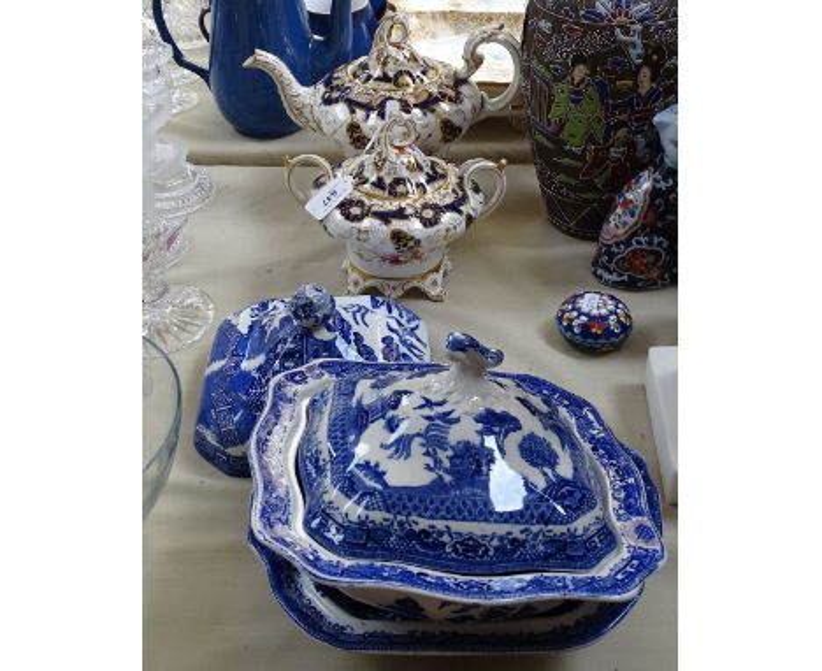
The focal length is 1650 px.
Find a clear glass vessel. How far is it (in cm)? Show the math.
Location: (158, 420)
Edges: (144, 519), (160, 350)
Size in the image = sqrt((160 - 144)^2 + (519 - 350)^2) = 170 px
Actual size ≈ 11.8 cm
Depth = focal length * actual size / size in the image = 1650 * 11.8 / 170 = 114.5 cm
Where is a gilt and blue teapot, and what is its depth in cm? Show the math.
Location: (392, 88)
Edges: (245, 64), (519, 81)
Size in the image = sqrt((519 - 245)^2 + (81 - 64)^2) = 275 px
Actual size ≈ 25.9 cm
Depth = focal length * actual size / size in the image = 1650 * 25.9 / 275 = 155.4 cm
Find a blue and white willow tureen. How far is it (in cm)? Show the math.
Location: (450, 496)
Edges: (250, 457), (661, 534)
Size in the image = sqrt((661 - 250)^2 + (534 - 457)^2) = 418 px
Actual size ≈ 27.4 cm
Depth = focal length * actual size / size in the image = 1650 * 27.4 / 418 = 108.2 cm
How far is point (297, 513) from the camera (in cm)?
108.9
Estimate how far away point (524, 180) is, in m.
1.671
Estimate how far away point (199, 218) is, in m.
1.597
